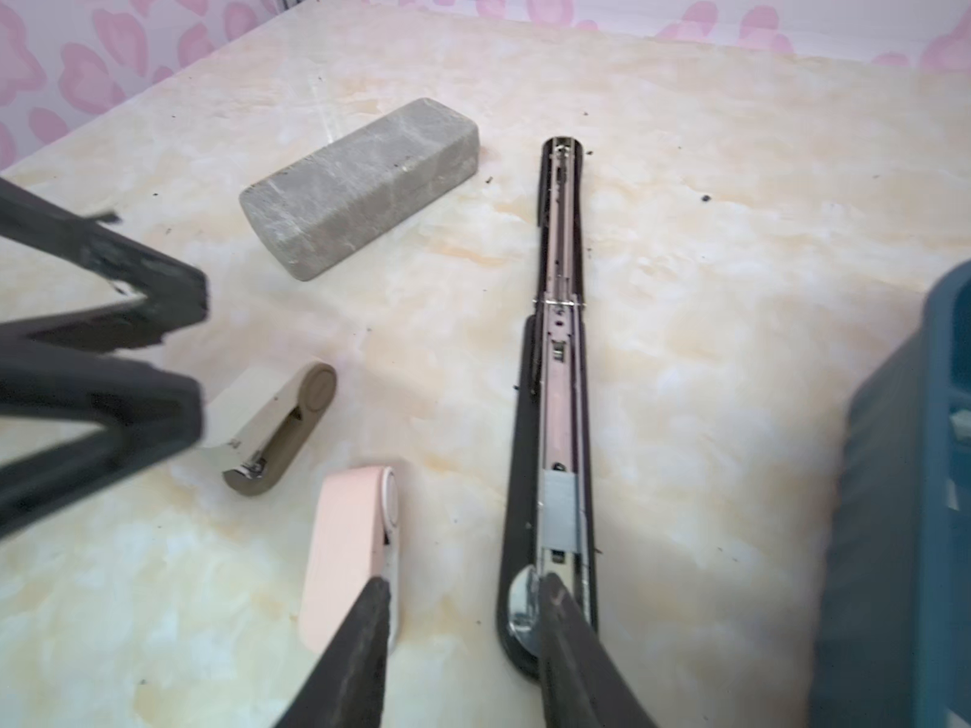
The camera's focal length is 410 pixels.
Hey, which is nearer the camera, the grey speckled block located at <368, 180> or the small pink-and-white stapler located at <355, 524>? -> small pink-and-white stapler
Would you mind estimating how wide the grey speckled block located at <368, 180> is in centimetres? Digits only. -> 7.0
Can you estimate how long the grey speckled block located at <368, 180> is in centimetres? Digits only. -> 16.0
